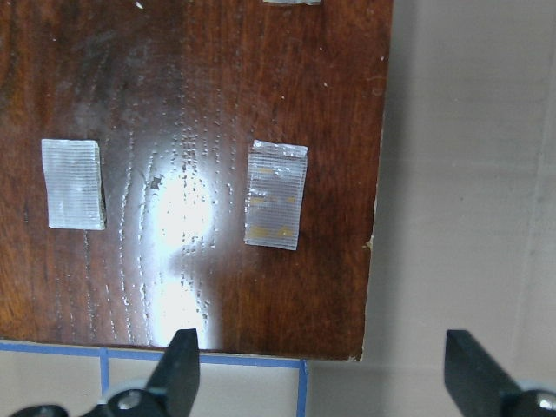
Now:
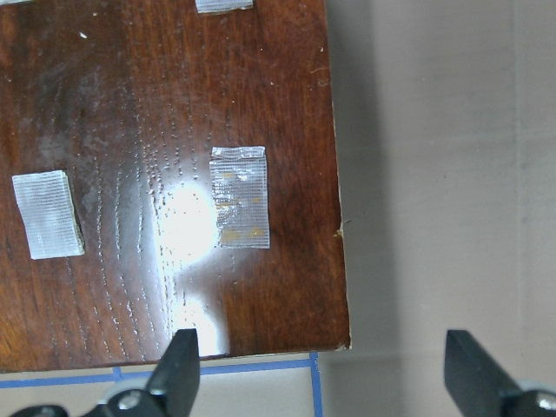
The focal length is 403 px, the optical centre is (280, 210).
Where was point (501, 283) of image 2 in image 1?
[499, 312]
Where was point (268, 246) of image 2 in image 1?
[294, 248]
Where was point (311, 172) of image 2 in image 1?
[350, 180]
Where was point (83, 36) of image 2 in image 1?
[139, 5]
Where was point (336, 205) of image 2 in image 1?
[370, 217]
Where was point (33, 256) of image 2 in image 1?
[51, 224]
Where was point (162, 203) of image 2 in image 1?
[193, 189]
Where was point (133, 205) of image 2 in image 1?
[163, 187]
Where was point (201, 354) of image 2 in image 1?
[208, 347]
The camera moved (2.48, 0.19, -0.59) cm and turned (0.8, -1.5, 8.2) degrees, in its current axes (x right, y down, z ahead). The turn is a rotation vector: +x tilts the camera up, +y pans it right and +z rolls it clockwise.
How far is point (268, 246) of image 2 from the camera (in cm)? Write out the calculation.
Same point in image 1: (294, 248)
Lens distortion: small
Corrected for the turn = (294, 248) rotated by (-0.8, 1.5, -8.2) degrees = (310, 251)
Shift in x = 310 - 268 = 42 px
Pixels from centre = 310 - 280 = 30 px
Depth = (focal length * move right - pixels from centre * move ahead) / shift = (403 * 2.48 - 30 * (-0.59)) / 42 = (999.44 - (-17.7)) / 42 = 1017.14 / 42 = 24.2 cm
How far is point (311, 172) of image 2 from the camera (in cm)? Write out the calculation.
Same point in image 1: (350, 180)
Lens distortion: small
Corrected for the turn = (350, 180) rotated by (-0.8, 1.5, -8.2) degrees = (356, 175)
Shift in x = 356 - 311 = 45 px
Pixels from centre = 356 - 280 = 76 px
Depth = (focal length * move right - pixels from centre * move ahead) / shift = (403 * 2.48 - 76 * (-0.59)) / 45 = (999.44 - (-44.84)) / 45 = 1044.28 / 45 = 23.2 cm
